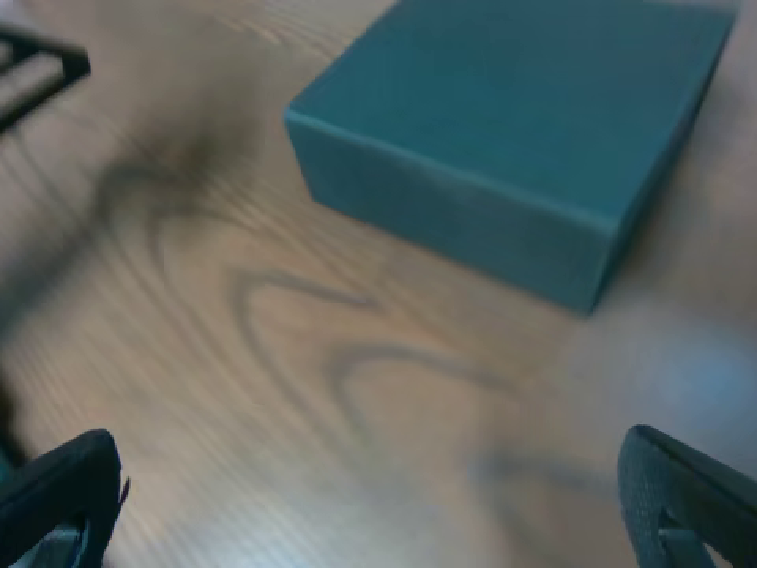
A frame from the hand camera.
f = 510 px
Query: Going by the picture from the wrist, should the gripper shift up or shift down to point at the box near (x=489, y=128)?
Result: Up.
Query: How far ahead of your fingertips is the box near (x=489, y=128), counting only the way the gripper faces?
Result: 20.4 cm in the pointing direction.
Query: which way to nudge the arm for the box near (x=489, y=128), left or right
Result: Easy: right.
